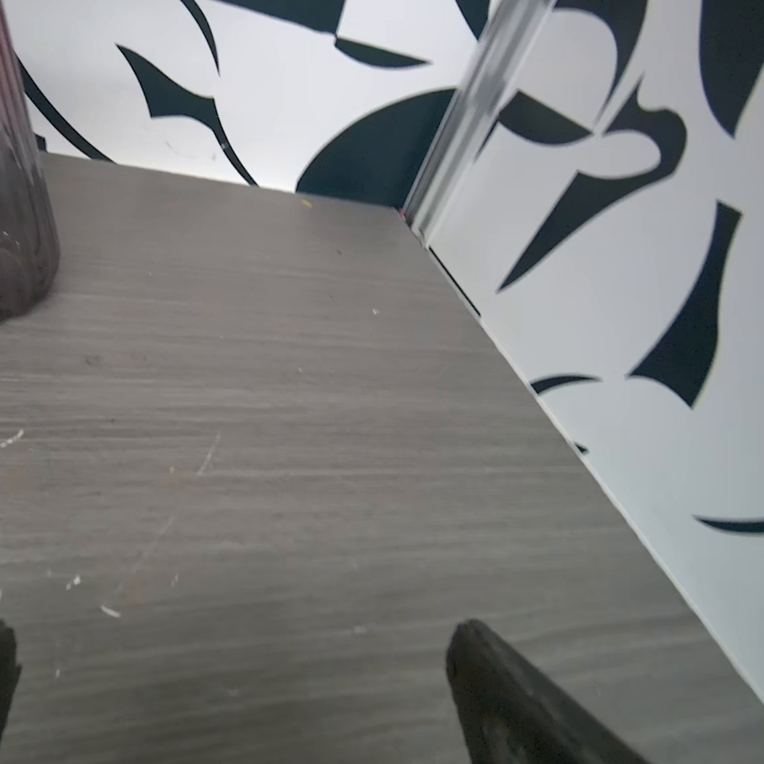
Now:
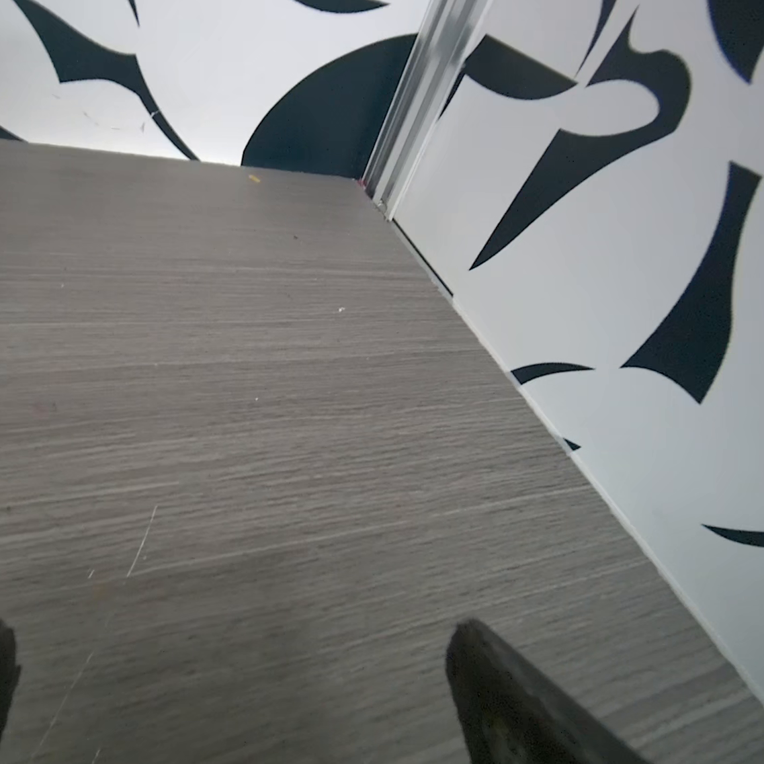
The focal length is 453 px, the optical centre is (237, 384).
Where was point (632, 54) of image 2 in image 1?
[640, 110]
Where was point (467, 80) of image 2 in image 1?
[500, 127]
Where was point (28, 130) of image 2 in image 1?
[120, 154]
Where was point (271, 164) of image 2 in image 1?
[322, 193]
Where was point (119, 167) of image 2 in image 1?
[193, 187]
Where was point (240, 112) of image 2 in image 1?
[296, 147]
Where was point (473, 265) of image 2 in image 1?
[500, 288]
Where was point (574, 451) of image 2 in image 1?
[582, 453]
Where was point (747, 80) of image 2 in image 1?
[731, 134]
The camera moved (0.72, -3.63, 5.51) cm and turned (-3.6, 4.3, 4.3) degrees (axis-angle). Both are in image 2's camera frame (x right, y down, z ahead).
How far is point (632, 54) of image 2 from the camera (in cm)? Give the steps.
Same point in image 1: (640, 110)
Lens distortion: small, but non-square pixels can throw off triangulation
Depth by eye: about 28.0 cm
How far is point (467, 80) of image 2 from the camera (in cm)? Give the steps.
Same point in image 1: (500, 127)
Lens distortion: small, but non-square pixels can throw off triangulation
Depth by eye: about 39.9 cm
